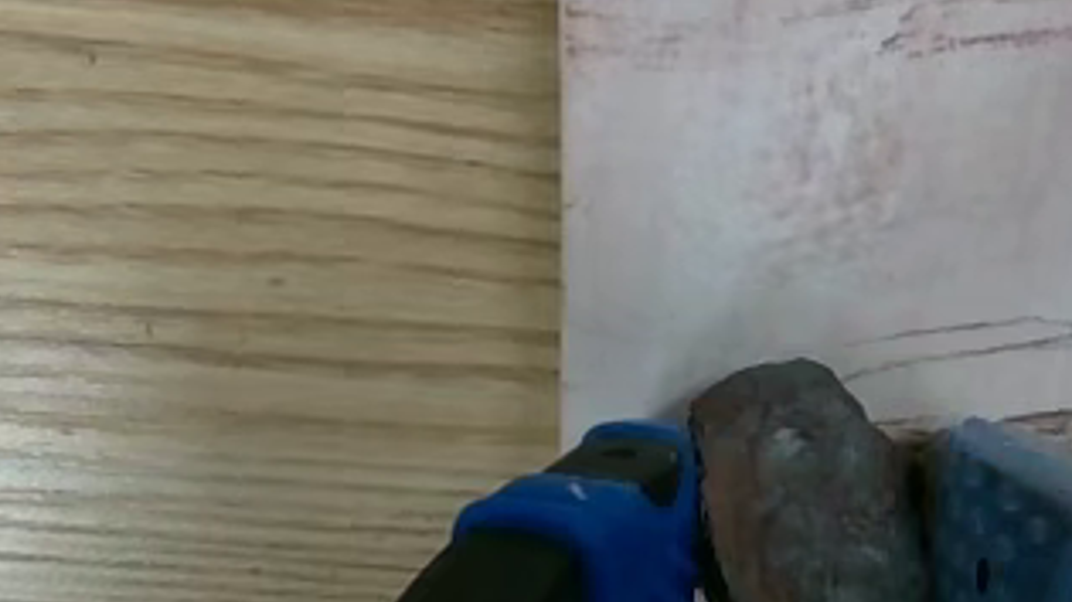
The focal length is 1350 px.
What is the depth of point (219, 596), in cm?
13.2
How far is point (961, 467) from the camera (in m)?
0.114
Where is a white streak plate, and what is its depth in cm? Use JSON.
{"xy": [1019, 147], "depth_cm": 9.9}
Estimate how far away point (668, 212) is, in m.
0.101
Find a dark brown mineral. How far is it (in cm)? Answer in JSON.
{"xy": [791, 515], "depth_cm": 11.7}
